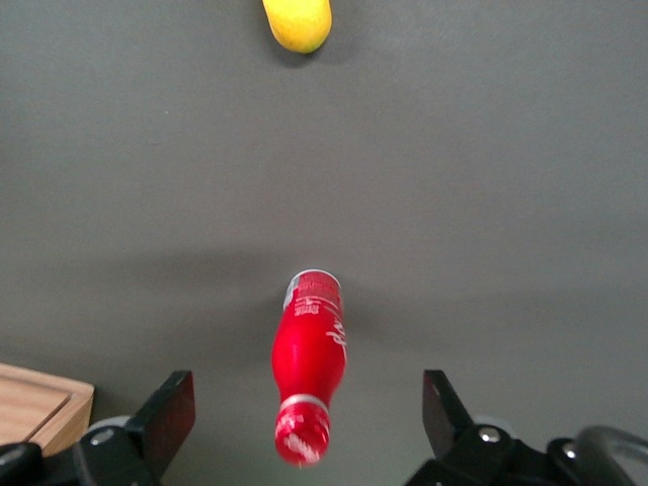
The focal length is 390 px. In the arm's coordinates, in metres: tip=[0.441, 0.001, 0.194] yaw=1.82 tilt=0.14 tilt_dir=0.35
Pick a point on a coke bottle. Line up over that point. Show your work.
Coke bottle: at (309, 366)
Spot straight below the gripper: (315, 245)
Offset right in the picture ≈ -0.001 m
Offset up in the picture ≈ -0.027 m
Picture right, in the arm's axes = (cos(yaw), sin(yaw)) = (cos(1.82), sin(1.82)) = (-0.247, 0.969)
Picture up, in the arm's axes = (-sin(yaw), cos(yaw)) = (-0.969, -0.247)
Move = offset right × picture right + offset up × picture up = -0.001 × (-0.247, 0.969) + (-0.027) × (-0.969, -0.247) = (0.026, 0.006) m
Target = tip + move = (0.441, 0.001) + (0.026, 0.006) = (0.467, 0.007) m
Distance to move = √(0.026² + 0.006²) = 0.027 m
Lined up before moving (within 0.02 m)? 0.027 ≥ 0.02, so no
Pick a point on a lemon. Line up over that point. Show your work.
Lemon: at (297, 21)
Spot straight below the gripper: (315, 245)
Offset right in the picture ≈ -0.006 m
Offset up in the picture ≈ 0.171 m
Picture right, in the arm's axes = (cos(yaw), sin(yaw)) = (cos(1.82), sin(1.82)) = (-0.247, 0.969)
Picture up, in the arm's axes = (-sin(yaw), cos(yaw)) = (-0.969, -0.247)
Move = offset right × picture right + offset up × picture up = -0.006 × (-0.247, 0.969) + 0.171 × (-0.969, -0.247) = (-0.164, -0.048) m
Target = tip + move = (0.441, 0.001) + (-0.164, -0.048) = (0.277, -0.047) m
Distance to move = √((-0.164)² + (-0.048)²) = 0.171 m
Lined up before moving (within 0.02 m)? 0.171 ≥ 0.02, so no
